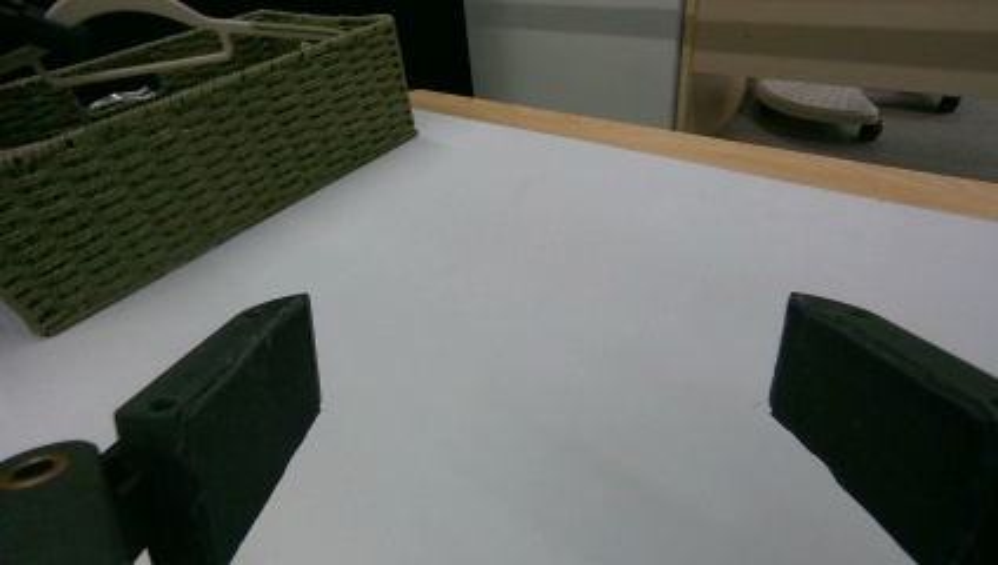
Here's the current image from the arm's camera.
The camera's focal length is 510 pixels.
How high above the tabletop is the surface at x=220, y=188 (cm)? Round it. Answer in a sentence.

The surface at x=220, y=188 is 4 cm above the tabletop.

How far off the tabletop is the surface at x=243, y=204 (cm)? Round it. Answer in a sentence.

Relative to the tabletop, the height of the surface at x=243, y=204 is 2 cm.

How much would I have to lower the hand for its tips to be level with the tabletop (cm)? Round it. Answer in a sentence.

The fingertips are 14 cm off the tabletop.

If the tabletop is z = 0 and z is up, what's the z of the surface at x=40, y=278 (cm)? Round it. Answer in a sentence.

Relative to the tabletop, the height of the surface at x=40, y=278 is 4 cm.

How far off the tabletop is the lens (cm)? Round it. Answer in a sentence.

The camera is 22 cm above the tabletop.

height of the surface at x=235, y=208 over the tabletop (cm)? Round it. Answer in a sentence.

Relative to the tabletop, the height of the surface at x=235, y=208 is 2 cm.

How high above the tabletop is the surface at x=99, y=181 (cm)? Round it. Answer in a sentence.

Measured up from the tabletop, the surface at x=99, y=181 is at 9 cm.

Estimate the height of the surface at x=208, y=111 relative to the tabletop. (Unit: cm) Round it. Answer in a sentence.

Measured up from the tabletop, the surface at x=208, y=111 is at 10 cm.

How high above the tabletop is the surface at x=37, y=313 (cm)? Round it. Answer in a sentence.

The surface at x=37, y=313 is 2 cm above the tabletop.

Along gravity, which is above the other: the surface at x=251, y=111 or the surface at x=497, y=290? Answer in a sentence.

Of the surface at x=251, y=111 and the surface at x=497, y=290, the surface at x=251, y=111 is higher.

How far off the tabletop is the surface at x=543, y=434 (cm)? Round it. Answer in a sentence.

The surface at x=543, y=434 is 0 cm above the tabletop.

